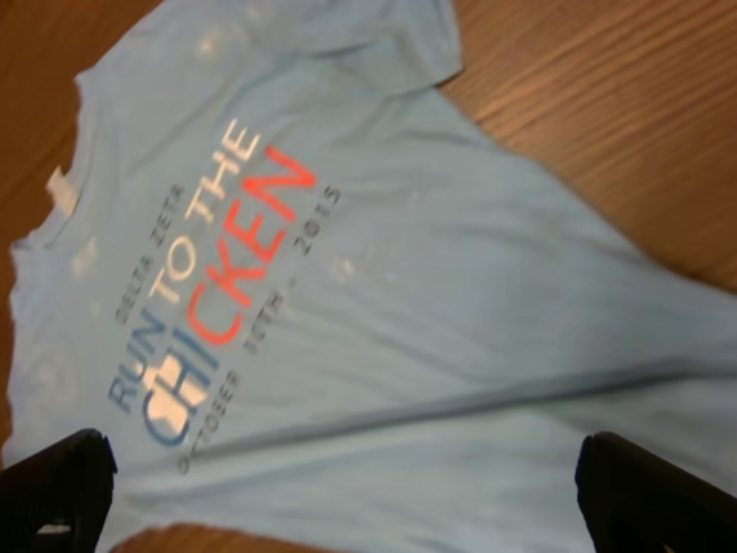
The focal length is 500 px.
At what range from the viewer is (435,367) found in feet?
1.242

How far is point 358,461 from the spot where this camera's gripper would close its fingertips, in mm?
334

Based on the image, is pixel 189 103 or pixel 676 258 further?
pixel 189 103

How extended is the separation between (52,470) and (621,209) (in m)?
0.338

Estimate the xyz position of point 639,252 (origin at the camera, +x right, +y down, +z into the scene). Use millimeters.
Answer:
(173, -15, 326)

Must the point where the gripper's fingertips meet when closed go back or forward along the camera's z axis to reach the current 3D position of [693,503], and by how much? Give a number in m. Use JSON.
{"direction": "back", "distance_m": 0.027}

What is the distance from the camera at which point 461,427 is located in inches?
14.85

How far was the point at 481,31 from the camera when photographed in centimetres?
34.3

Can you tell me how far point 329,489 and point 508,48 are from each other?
0.367 metres

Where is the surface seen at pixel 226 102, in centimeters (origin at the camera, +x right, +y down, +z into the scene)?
(-12.1, -14.8, 41.7)

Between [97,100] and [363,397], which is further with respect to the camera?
[97,100]

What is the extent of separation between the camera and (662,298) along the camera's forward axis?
32.4cm

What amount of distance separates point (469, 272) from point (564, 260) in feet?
0.209

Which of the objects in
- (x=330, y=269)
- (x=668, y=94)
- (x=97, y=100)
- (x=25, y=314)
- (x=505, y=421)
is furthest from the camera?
(x=25, y=314)

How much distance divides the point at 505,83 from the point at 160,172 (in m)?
0.307

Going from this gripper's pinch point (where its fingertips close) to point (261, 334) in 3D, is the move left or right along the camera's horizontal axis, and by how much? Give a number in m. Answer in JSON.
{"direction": "left", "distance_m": 0.088}

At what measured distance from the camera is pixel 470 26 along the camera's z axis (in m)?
0.345

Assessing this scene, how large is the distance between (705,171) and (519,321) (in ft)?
0.475

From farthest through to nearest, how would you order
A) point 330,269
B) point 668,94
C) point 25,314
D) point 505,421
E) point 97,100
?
point 25,314, point 97,100, point 330,269, point 505,421, point 668,94

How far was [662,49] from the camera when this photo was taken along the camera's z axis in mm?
310

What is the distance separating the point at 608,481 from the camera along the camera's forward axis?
0.087 meters

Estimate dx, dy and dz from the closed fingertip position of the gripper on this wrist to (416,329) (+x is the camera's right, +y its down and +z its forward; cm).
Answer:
(4.1, 0.6, 28.6)

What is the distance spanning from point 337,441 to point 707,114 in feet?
1.131

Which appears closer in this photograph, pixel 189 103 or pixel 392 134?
pixel 392 134

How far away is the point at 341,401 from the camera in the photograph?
1.334 feet

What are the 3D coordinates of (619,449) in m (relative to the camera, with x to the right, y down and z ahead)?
(0.042, 0.029, 0.085)

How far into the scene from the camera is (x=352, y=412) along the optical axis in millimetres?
404
